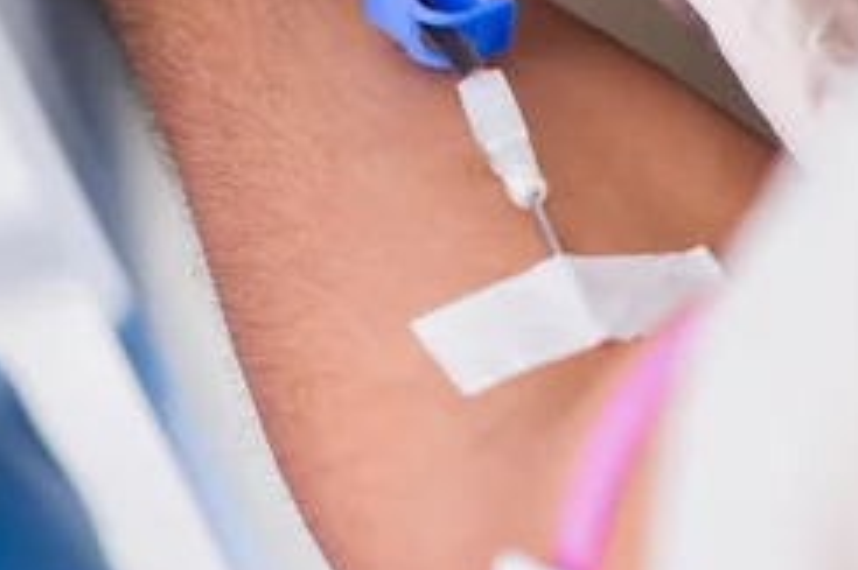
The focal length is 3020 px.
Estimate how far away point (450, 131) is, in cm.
65.5
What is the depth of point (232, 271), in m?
0.664
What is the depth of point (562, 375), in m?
0.605
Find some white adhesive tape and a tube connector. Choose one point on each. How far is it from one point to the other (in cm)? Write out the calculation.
White adhesive tape: pixel (562, 312), depth ≈ 61.4 cm
Tube connector: pixel (502, 138), depth ≈ 64.4 cm
Difference in the image plane ≈ 3.8 cm
Depth difference = 64.4 - 61.4 = 3.0 cm
Straight-line distance = sqrt(difference in the image plane^2 + depth difference^2) = sqrt(3.8^2 + 3.0^2) = 4.8 cm
